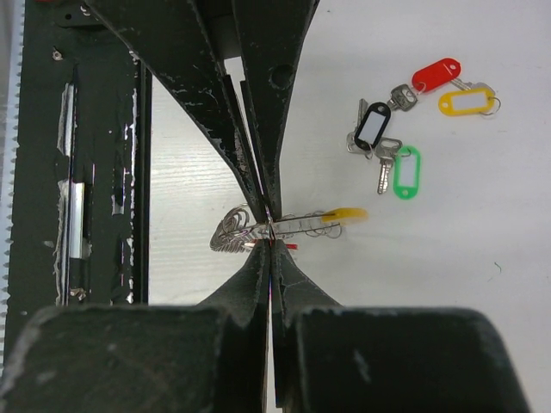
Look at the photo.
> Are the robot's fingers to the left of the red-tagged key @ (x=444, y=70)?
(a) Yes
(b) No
(a)
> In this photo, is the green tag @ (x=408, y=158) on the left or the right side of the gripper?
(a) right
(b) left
(a)
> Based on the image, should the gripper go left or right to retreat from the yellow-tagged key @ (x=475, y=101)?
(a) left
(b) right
(a)
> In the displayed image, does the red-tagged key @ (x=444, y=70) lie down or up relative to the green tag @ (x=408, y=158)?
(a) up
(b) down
(a)
